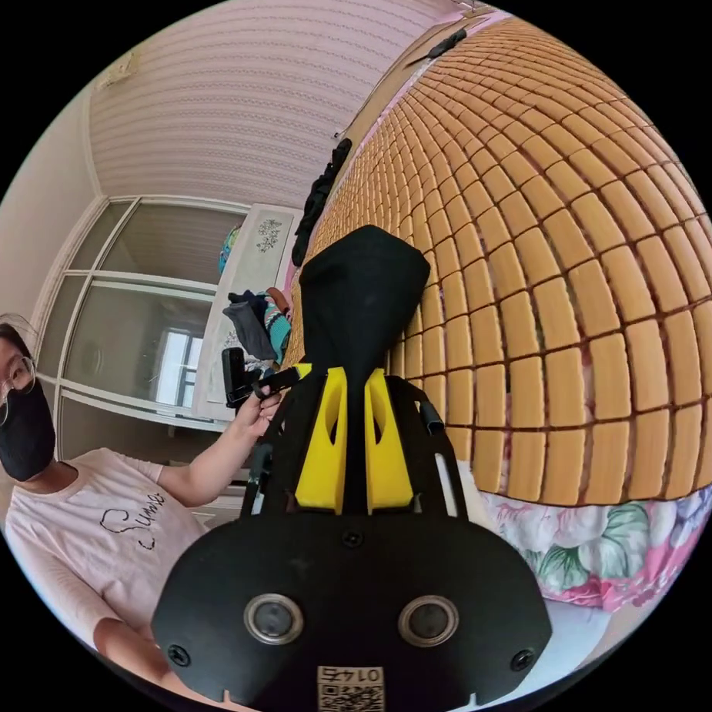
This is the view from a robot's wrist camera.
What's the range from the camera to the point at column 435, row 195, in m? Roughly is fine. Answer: It's about 0.2 m away.
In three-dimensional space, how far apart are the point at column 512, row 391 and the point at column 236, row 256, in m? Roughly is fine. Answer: Around 2.0 m, point to point.
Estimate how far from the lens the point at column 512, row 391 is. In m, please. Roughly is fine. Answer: 0.1 m from the camera.
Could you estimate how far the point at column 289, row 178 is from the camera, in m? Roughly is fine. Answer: Depth: 1.5 m.
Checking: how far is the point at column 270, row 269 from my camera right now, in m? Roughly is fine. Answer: It's 1.7 m away.
